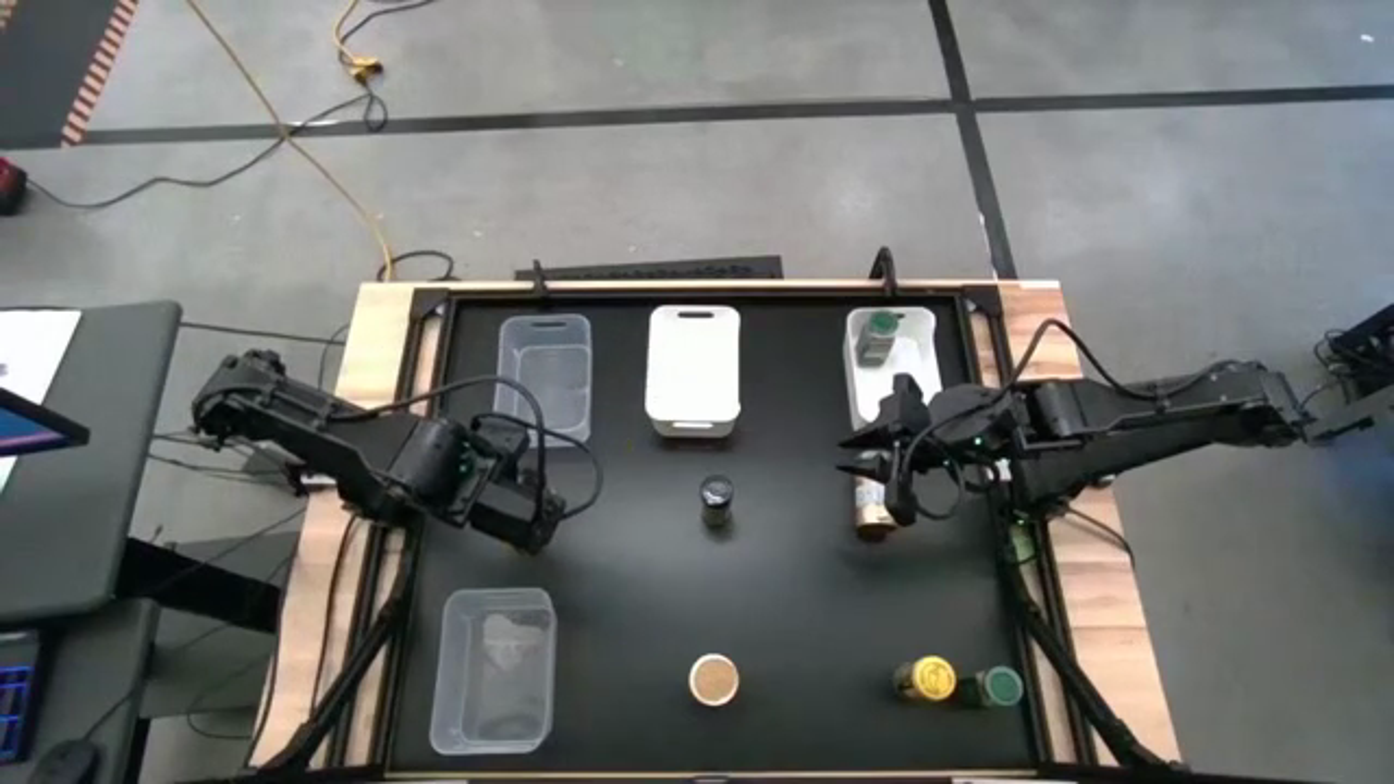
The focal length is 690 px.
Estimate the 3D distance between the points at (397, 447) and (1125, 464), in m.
0.816
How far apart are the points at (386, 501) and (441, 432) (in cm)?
37.4
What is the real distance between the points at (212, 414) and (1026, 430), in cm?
78.9
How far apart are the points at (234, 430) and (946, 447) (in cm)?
72.0
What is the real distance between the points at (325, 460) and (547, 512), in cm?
32.2
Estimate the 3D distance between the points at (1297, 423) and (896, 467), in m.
0.415
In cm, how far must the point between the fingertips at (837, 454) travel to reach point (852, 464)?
3.6
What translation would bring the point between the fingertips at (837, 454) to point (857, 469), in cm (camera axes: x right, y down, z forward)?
1.5, 1.4, -4.2
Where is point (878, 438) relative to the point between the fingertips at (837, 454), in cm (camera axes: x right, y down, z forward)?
4.9, -2.0, -0.9
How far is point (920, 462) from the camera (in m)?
0.783
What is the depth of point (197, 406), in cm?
67.3
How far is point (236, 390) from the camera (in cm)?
62.3
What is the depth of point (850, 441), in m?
0.863
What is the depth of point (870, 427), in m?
0.840
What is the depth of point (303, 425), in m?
0.611
